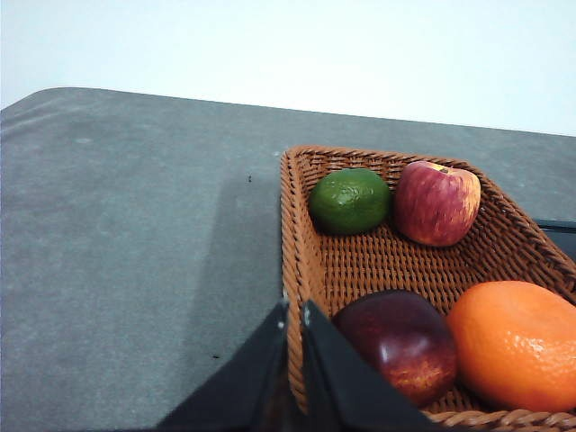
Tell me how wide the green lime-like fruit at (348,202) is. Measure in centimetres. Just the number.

7.1

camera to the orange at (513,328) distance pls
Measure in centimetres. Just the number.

20.9

